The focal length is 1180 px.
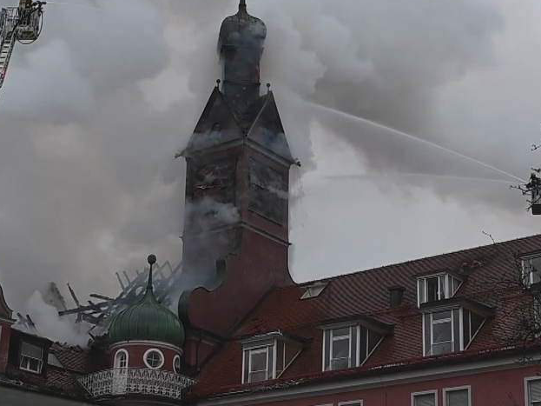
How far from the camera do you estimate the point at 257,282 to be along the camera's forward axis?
194 feet

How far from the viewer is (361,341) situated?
1834 inches

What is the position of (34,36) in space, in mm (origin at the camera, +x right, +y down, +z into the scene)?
(-12773, -8969, 63360)

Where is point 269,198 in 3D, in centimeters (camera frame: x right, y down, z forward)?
(-5, -23, 6182)

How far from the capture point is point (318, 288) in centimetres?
5615

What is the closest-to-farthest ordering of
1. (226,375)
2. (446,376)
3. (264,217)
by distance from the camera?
(446,376) < (226,375) < (264,217)

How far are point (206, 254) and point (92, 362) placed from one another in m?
8.09

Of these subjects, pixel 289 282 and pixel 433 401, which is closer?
pixel 433 401

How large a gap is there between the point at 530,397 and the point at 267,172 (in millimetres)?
25070

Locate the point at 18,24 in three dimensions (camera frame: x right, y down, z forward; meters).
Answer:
(-13.52, -9.56, 62.84)

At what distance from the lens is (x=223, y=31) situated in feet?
218

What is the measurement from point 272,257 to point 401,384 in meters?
18.1

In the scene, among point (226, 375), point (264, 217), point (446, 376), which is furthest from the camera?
point (264, 217)

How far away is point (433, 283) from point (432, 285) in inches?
3.3

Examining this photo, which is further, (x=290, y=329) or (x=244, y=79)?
(x=244, y=79)

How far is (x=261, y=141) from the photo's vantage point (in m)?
62.5

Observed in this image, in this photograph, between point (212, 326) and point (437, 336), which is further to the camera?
point (212, 326)

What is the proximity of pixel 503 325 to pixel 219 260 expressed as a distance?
17980 mm

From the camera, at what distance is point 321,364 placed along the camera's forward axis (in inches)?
1867

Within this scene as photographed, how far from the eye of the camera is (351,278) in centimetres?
5542

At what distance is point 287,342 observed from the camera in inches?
1935

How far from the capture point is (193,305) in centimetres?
5452

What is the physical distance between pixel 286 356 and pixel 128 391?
702cm
